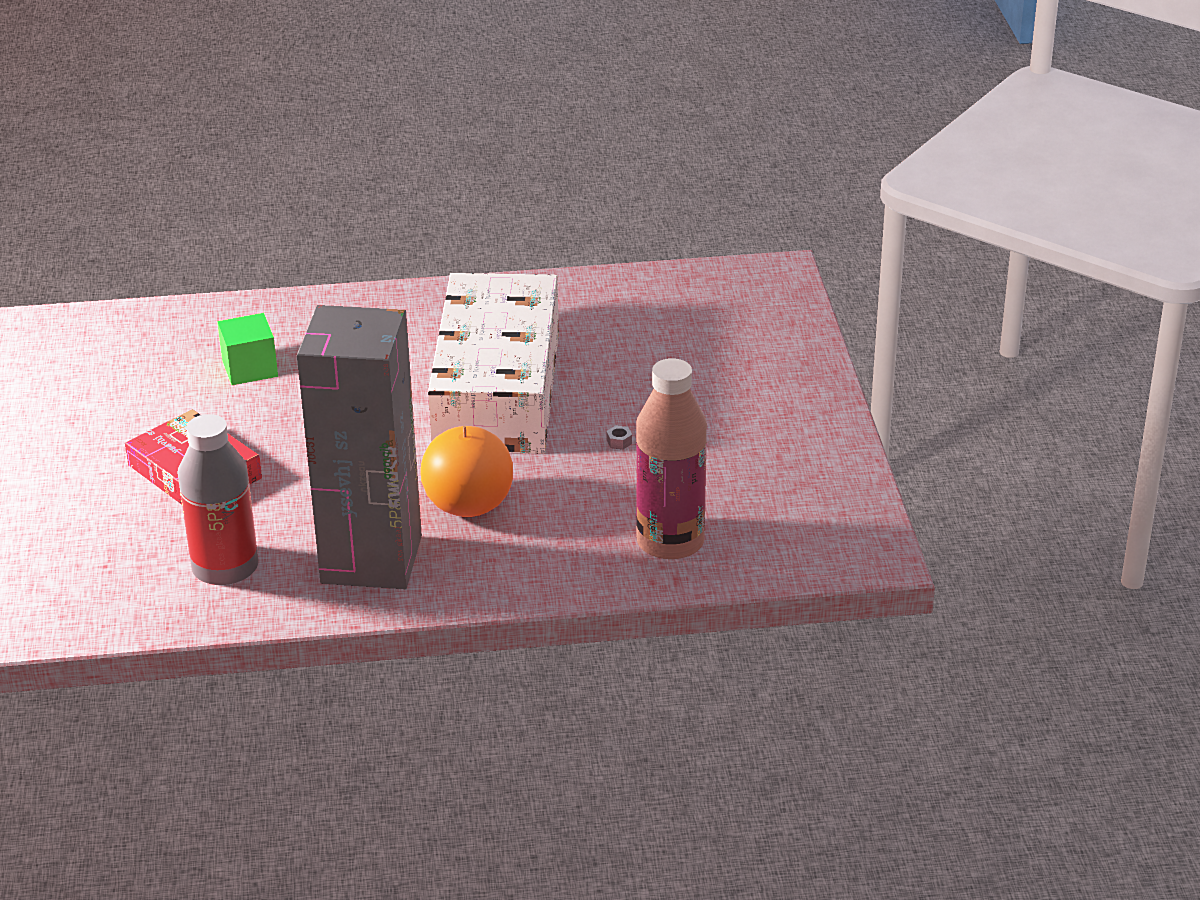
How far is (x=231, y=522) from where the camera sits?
1833 millimetres

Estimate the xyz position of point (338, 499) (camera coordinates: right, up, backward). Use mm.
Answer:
(-199, -38, -1812)

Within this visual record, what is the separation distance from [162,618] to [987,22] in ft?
9.454

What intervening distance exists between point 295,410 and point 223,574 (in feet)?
0.782

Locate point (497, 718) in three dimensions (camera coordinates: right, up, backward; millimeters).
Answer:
(-123, -323, -2863)

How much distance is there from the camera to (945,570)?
10.108 ft

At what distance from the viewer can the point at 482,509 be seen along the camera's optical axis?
190.6 centimetres

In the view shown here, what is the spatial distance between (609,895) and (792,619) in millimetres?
862

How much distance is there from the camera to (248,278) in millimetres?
3673

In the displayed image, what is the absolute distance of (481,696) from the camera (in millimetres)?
2895

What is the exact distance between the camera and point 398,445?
1.786 metres

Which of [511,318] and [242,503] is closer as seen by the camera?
[242,503]

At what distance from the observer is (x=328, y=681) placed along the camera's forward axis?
292.0 cm

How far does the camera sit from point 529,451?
6.557 feet

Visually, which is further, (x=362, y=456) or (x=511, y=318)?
(x=511, y=318)

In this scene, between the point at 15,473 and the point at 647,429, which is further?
the point at 15,473

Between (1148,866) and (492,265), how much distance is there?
1.501 meters
